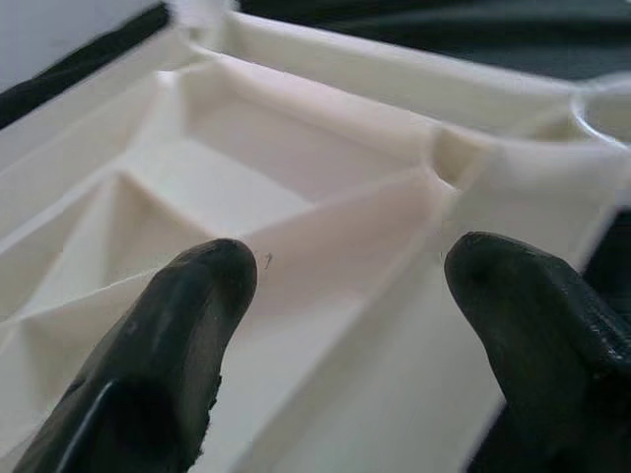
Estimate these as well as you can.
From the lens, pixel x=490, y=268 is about 0.082 metres away.
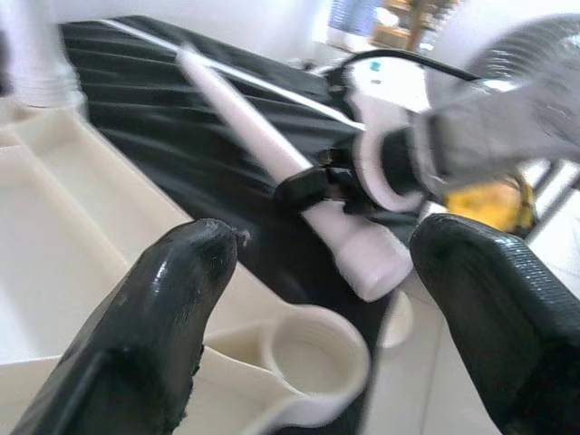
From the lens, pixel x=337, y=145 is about 0.286 metres away.
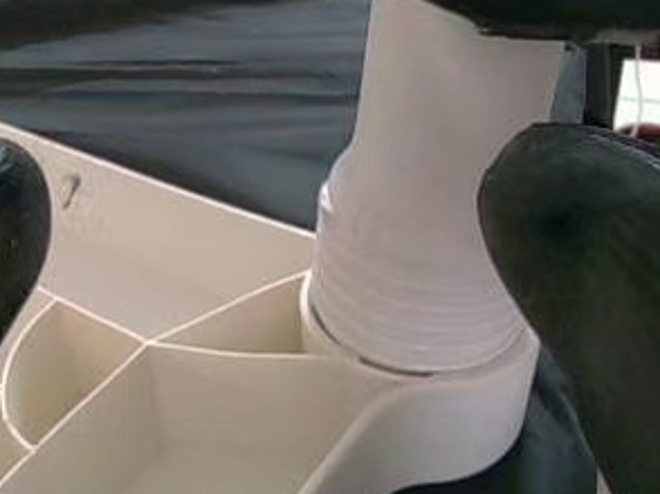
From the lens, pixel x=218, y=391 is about 0.218 metres away.
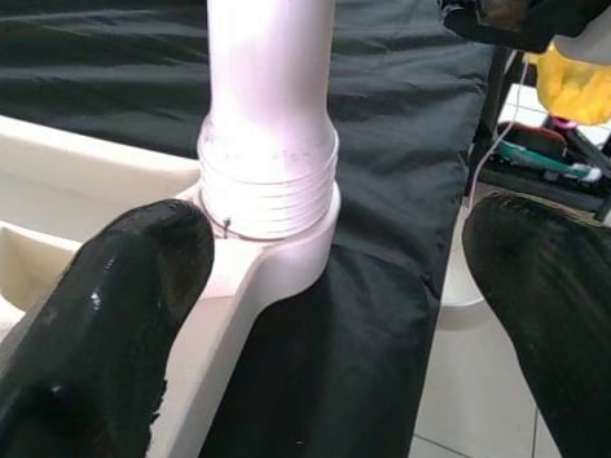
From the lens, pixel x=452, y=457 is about 0.871 metres away.
